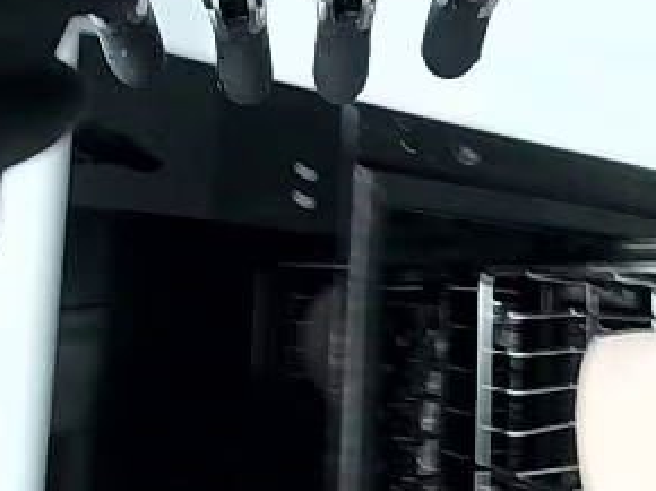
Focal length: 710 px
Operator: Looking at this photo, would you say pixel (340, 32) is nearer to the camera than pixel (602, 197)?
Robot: Yes
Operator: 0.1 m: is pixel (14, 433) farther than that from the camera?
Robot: Yes
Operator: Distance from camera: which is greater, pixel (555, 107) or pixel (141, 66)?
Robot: pixel (555, 107)
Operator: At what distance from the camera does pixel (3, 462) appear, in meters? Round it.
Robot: 0.16
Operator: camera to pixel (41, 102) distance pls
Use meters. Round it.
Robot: 0.06
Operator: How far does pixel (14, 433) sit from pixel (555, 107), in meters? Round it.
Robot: 0.25
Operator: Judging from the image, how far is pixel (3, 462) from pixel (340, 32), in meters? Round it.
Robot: 0.12
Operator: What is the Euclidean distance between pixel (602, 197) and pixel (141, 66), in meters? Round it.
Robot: 0.24
